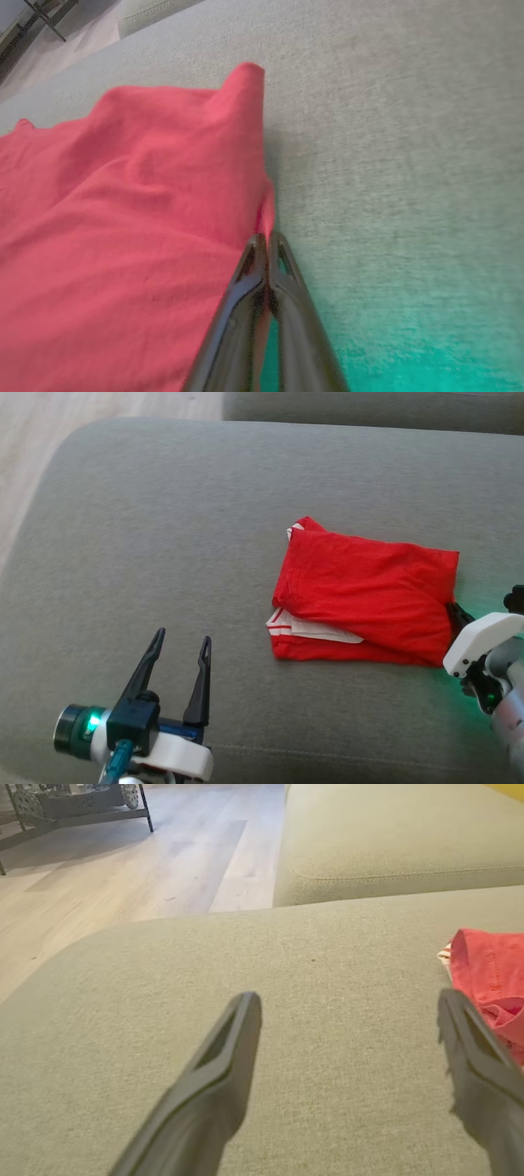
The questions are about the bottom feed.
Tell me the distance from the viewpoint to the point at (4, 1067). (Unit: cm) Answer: roughly 34.8 centimetres
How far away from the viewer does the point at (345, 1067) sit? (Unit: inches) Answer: roughly 10.8 inches
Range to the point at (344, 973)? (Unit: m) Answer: roughly 0.352 metres
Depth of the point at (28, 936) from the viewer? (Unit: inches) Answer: roughly 56.5 inches
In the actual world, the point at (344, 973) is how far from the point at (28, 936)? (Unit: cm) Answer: roughly 132.0 centimetres
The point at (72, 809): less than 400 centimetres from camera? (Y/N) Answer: Y
